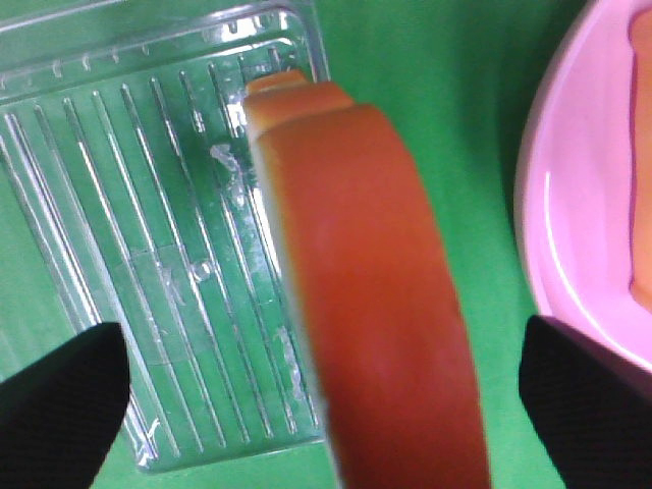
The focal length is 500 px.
3D dist the spot at pixel (328, 157) to the spot at pixel (561, 258) = 6 inches
the spot at pixel (321, 30) or the spot at pixel (124, 286) in front = the spot at pixel (321, 30)
the spot at pixel (328, 157) depth (from camera) = 3 inches
depth reading for the spot at pixel (561, 258) = 8 inches
the spot at pixel (443, 360) to the spot at pixel (108, 389) dist = 3 inches
distance camera to the spot at pixel (108, 389) = 4 inches
dist the spot at pixel (401, 265) to the spot at pixel (321, 30) = 5 inches
